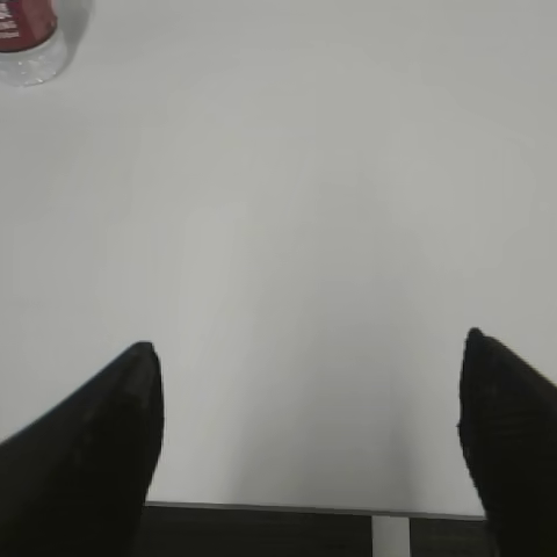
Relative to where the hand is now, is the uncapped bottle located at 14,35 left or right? That's left.
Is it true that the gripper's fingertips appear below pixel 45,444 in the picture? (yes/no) No.
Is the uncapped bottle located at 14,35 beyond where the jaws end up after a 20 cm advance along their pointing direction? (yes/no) yes
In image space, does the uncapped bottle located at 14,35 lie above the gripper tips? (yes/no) Yes.
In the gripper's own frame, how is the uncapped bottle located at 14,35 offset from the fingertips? You'd move 21.5 cm to the left, 4.7 cm up and 36.4 cm forward.
